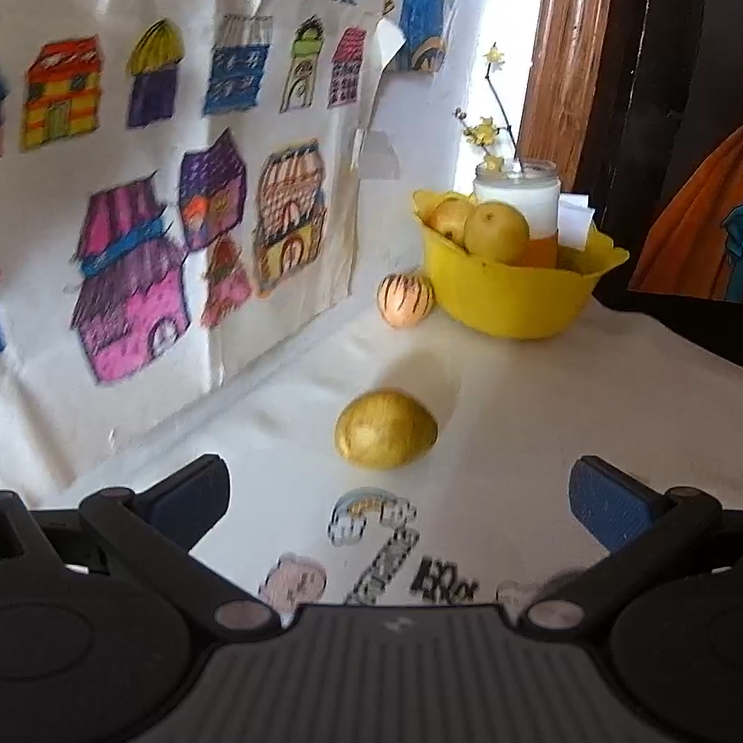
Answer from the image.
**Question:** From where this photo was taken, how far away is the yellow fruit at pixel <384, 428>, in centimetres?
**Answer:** 33.2 cm

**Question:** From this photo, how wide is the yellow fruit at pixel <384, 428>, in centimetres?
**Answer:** 6.1 cm

